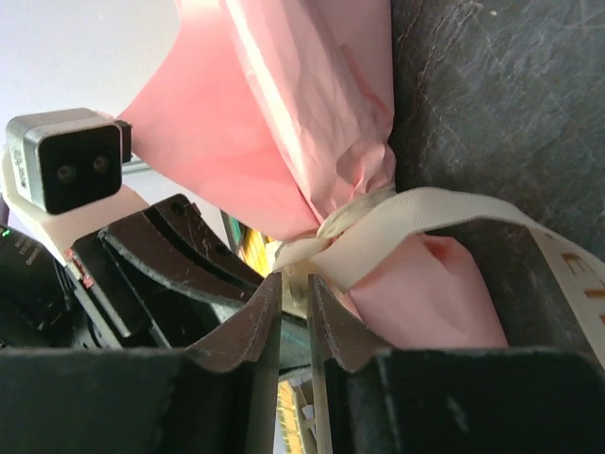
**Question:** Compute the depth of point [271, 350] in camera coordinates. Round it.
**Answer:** Estimated at 9 cm.

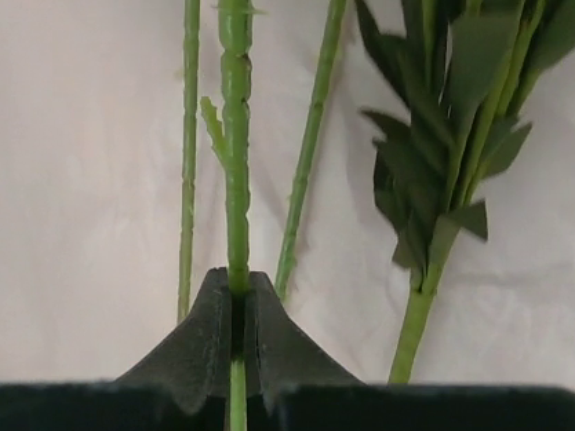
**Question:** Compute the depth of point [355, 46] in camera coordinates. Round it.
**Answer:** Estimated at 17 cm.

